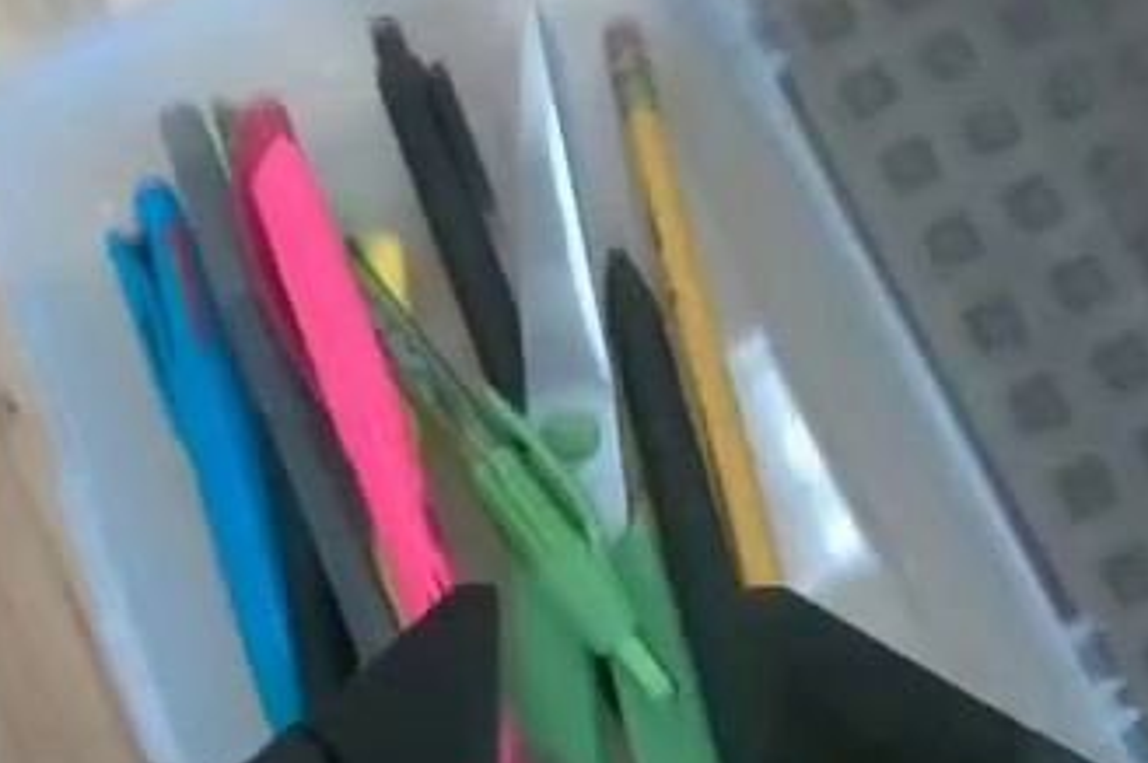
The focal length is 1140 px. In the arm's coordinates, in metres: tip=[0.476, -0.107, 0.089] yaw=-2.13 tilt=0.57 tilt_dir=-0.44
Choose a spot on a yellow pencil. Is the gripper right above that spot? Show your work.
Yellow pencil: at (687, 323)
Going straight down, the gripper lands at: (614, 644)
Gap right in the picture ≈ 0.013 m
Gap up in the picture ≈ 0.057 m
Picture right, in the arm's axes = (cos(yaw), sin(yaw)) = (cos(-2.13), sin(-2.13)) = (-0.531, -0.848)
Picture up, in the arm's axes = (-sin(yaw), cos(yaw)) = (0.848, -0.531)
Move = gap right * picture right + gap up * picture up = 0.013 * (-0.531, -0.848) + 0.057 * (0.848, -0.531) = (0.041, -0.041) m
Goal = tip + move = (0.476, -0.107) + (0.041, -0.041) = (0.517, -0.148) m
Distance to move = sqrt(0.041^2 + (-0.041)^2) = 0.058 m
Lined up (within 0.02 m)? 0.058 >= 0.02, so no
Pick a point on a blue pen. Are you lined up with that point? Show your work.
Blue pen: at (204, 463)
Going straight down, the gripper lands at: (614, 644)
Gap right in the picture ≈ -0.073 m
Gap up in the picture ≈ 0.031 m
Picture right, in the arm's axes = (cos(yaw), sin(yaw)) = (cos(-2.13), sin(-2.13)) = (-0.531, -0.848)
Picture up, in the arm's axes = (-sin(yaw), cos(yaw)) = (0.848, -0.531)
Move = gap right * picture right + gap up * picture up = -0.073 * (-0.531, -0.848) + 0.031 * (0.848, -0.531) = (0.065, 0.045) m
Goal = tip + move = (0.476, -0.107) + (0.065, 0.045) = (0.541, -0.062) m
Distance to move = sqrt(0.065^2 + 0.045^2) = 0.079 m
Lined up (within 0.02 m)? 0.079 >= 0.02, so no
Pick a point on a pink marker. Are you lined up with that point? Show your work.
Pink marker: at (379, 498)
Going straight down, the gripper lands at: (614, 644)
Gap right in the picture ≈ -0.038 m
Gap up in the picture ≈ 0.022 m
Picture right, in the arm's axes = (cos(yaw), sin(yaw)) = (cos(-2.13), sin(-2.13)) = (-0.531, -0.848)
Picture up, in the arm's axes = (-sin(yaw), cos(yaw)) = (0.848, -0.531)
Move = gap right * picture right + gap up * picture up = -0.038 * (-0.531, -0.848) + 0.022 * (0.848, -0.531) = (0.039, 0.021) m
Goal = tip + move = (0.476, -0.107) + (0.039, 0.021) = (0.515, -0.086) m
Distance to move = sqrt(0.039^2 + 0.021^2) = 0.044 m
Lined up (within 0.02 m)? 0.044 >= 0.02, so no
